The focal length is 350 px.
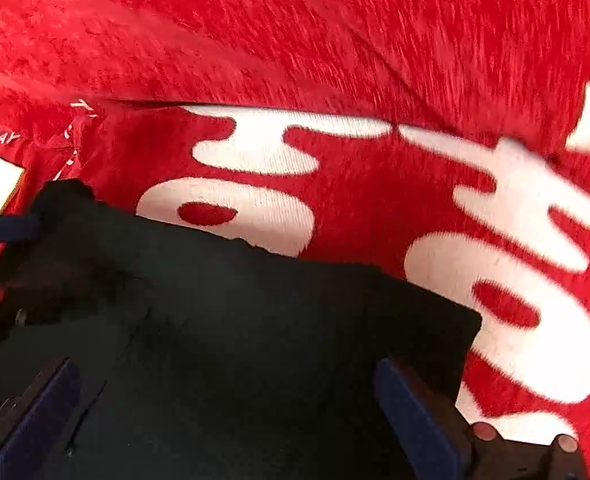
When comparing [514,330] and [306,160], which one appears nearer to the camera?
[514,330]

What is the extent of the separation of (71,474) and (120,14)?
0.984 feet

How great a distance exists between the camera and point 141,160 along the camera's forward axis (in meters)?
0.29

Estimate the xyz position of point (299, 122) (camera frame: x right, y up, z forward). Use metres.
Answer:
(0.006, 0.090, 0.259)

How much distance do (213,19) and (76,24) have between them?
15.3cm

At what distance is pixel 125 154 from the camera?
0.29 m

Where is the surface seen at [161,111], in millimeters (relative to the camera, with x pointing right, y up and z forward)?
(-123, 125, 301)

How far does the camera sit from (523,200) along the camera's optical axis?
7.84 inches

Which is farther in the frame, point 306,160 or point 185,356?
point 306,160

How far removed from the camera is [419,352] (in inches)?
4.46

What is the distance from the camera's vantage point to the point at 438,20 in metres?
0.15

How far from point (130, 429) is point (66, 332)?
0.06m

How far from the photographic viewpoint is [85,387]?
12.5 centimetres

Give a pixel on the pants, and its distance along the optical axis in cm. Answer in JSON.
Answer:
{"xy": [264, 383], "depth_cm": 11.8}

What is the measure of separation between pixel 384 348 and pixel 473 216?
128mm

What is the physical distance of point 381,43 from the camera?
0.558 feet

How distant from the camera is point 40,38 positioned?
0.25 meters
